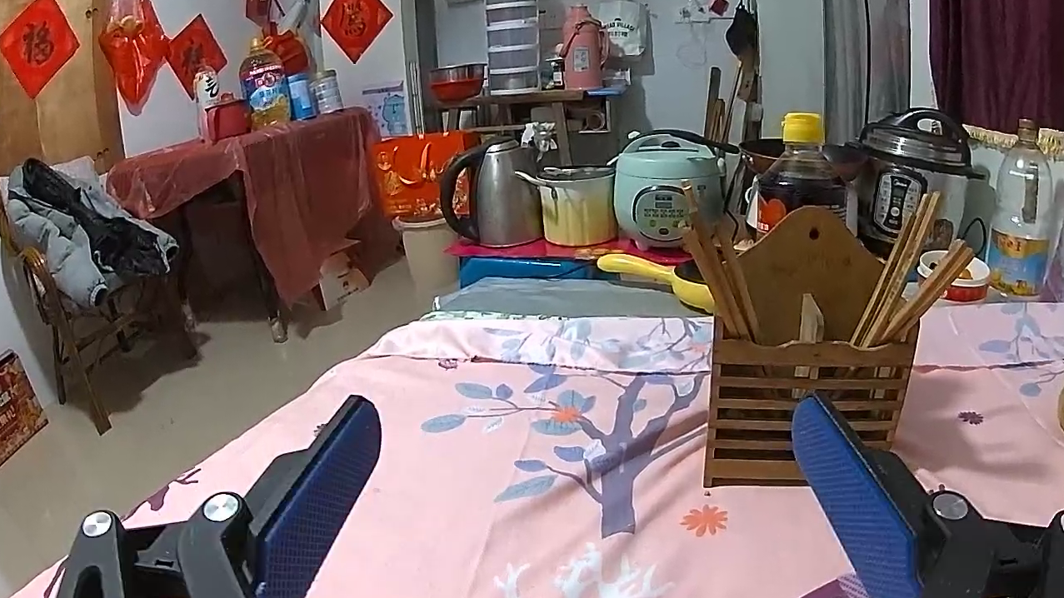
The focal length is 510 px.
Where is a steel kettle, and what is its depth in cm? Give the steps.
Position in the image: (504, 205)
Endpoints: (482, 146), (496, 246)
Size in pixels = sqrt((496 - 482)^2 + (246 - 146)^2) = 101 px
Physical size: about 21.2 cm
Distance from the camera = focal length * physical size / size in pixels = 510 * 21.2 / 101 = 107.0 cm
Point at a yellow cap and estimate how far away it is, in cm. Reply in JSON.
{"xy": [801, 126], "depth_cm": 36.1}
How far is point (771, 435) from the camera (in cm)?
33.1
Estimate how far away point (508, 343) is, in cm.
58.7
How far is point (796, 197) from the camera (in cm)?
35.9
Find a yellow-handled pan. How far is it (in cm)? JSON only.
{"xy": [685, 280], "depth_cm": 72.0}
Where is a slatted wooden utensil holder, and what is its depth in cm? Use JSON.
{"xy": [810, 254], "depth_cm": 35.3}
